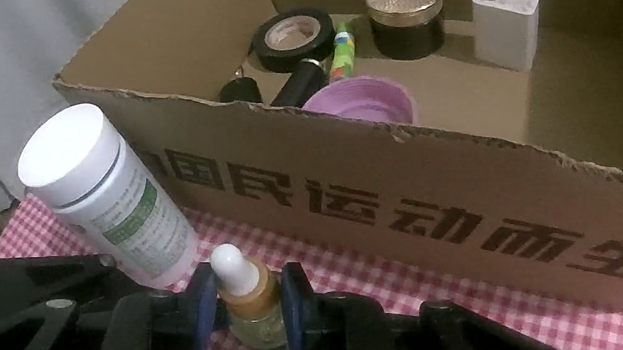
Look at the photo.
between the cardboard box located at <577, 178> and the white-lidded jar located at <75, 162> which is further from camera the white-lidded jar
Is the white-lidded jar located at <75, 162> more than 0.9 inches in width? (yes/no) yes
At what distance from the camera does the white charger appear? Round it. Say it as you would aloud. nine inches
